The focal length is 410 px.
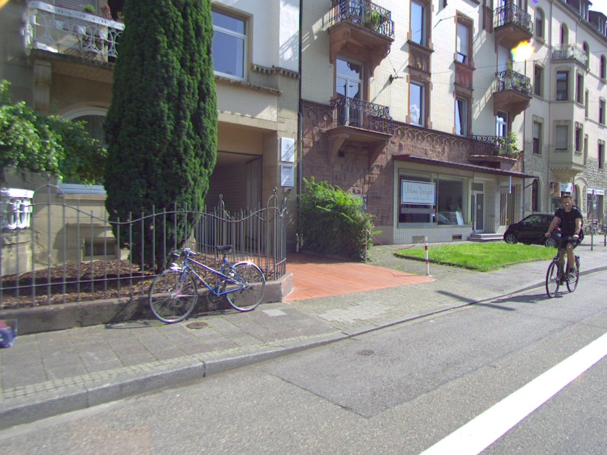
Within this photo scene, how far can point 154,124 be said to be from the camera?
6.08 meters

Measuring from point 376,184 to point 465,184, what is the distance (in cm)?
680

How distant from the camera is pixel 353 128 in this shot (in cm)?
1441

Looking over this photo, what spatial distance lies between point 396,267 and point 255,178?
256 inches

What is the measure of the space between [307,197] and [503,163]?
1249 cm

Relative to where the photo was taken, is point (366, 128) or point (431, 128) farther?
point (431, 128)

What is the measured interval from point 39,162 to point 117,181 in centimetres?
94

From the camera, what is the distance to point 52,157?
211 inches

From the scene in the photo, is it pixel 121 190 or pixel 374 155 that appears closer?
pixel 121 190

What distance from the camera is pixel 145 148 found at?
6.05 metres

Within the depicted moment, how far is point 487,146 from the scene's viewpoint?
2100cm

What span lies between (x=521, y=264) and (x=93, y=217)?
10800 millimetres

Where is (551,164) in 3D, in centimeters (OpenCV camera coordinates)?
(1598, -388, 2547)

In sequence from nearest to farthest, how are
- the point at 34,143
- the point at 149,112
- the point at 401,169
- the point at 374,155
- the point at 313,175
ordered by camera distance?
the point at 34,143, the point at 149,112, the point at 313,175, the point at 374,155, the point at 401,169

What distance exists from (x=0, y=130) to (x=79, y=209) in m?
1.58

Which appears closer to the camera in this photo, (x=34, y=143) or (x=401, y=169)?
(x=34, y=143)

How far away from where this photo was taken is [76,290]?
5.74 meters

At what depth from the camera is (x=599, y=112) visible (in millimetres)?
30318

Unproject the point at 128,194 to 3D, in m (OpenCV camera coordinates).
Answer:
(-2.45, -0.44, 6.04)

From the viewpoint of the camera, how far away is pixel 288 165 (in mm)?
13728

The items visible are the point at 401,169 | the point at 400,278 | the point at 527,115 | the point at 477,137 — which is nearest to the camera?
the point at 400,278

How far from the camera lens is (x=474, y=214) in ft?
75.3

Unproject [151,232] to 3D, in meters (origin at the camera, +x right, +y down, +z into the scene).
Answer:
(-2.20, 0.07, 6.25)
